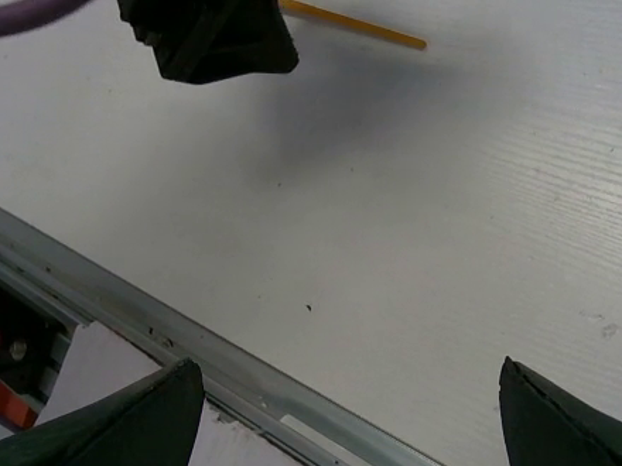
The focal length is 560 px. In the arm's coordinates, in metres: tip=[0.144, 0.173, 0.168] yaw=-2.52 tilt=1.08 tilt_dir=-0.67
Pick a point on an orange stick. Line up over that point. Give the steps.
Orange stick: pixel (352, 23)
Spot straight below the gripper: (499, 378)
Offset right in the picture ≈ -0.089 m
Offset up in the picture ≈ 0.223 m
Picture right, in the arm's axes = (cos(yaw), sin(yaw)) = (cos(-2.52), sin(-2.52)) = (-0.813, -0.582)
Picture up, in the arm's axes = (-sin(yaw), cos(yaw)) = (0.582, -0.813)
Move = offset right * picture right + offset up * picture up = -0.089 * (-0.813, -0.582) + 0.223 * (0.582, -0.813) = (0.202, -0.130) m
Target = tip + move = (0.144, 0.173) + (0.202, -0.130) = (0.346, 0.043) m
Length of the move = sqrt(0.202^2 + (-0.130)^2) = 0.240 m
Already lined up (within 0.02 m)? 0.240 >= 0.02, so no
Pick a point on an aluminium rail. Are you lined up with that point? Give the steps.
Aluminium rail: pixel (347, 437)
Spot straight below the gripper: (499, 378)
Offset right in the picture ≈ -0.093 m
Offset up in the picture ≈ -0.035 m
Picture right, in the arm's axes = (cos(yaw), sin(yaw)) = (cos(-2.52), sin(-2.52)) = (-0.813, -0.582)
Picture up, in the arm's axes = (-sin(yaw), cos(yaw)) = (0.582, -0.813)
Move = offset right * picture right + offset up * picture up = -0.093 * (-0.813, -0.582) + (-0.035) * (0.582, -0.813) = (0.055, 0.083) m
Target = tip + move = (0.144, 0.173) + (0.055, 0.083) = (0.199, 0.256) m
Length of the move = sqrt(0.055^2 + 0.083^2) = 0.100 m
Lined up (within 0.02 m)? 0.100 >= 0.02, so no
